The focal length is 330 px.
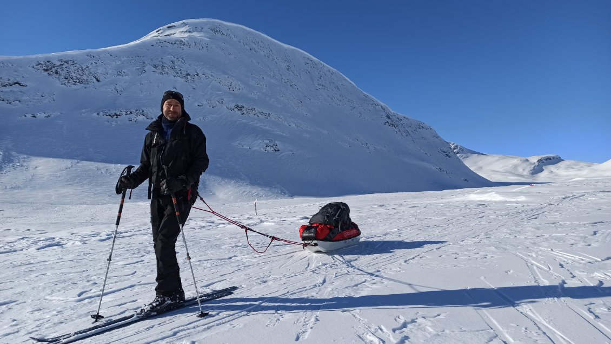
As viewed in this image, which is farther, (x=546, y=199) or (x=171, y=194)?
(x=546, y=199)

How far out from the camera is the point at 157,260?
3.83 meters

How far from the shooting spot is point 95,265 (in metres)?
6.33

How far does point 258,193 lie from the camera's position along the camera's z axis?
34781 millimetres

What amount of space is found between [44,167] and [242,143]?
22.7 metres

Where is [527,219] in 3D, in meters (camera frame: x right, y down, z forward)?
(7.35, 1.56, 10.99)

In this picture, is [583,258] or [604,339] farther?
[583,258]

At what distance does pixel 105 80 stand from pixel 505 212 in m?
57.0

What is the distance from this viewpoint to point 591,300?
3818 millimetres

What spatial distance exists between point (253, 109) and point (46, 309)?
55.6 meters

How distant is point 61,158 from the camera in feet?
111

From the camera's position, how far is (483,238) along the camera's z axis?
802 cm

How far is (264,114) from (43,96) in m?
31.1

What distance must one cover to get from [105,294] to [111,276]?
100cm

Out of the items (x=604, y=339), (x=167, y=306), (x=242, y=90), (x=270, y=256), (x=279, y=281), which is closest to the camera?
(x=604, y=339)

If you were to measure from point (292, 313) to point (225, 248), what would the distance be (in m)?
4.29

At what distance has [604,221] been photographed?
31.9 feet

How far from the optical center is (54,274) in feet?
18.5

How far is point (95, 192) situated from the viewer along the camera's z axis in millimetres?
28406

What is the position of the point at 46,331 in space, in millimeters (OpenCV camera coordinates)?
(-2716, 1669, 3482)

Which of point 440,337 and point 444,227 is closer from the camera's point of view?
point 440,337

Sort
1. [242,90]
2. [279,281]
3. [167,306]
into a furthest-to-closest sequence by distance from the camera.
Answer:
[242,90] > [279,281] > [167,306]

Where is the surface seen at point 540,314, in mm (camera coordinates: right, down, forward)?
(2476, 1495, 3488)
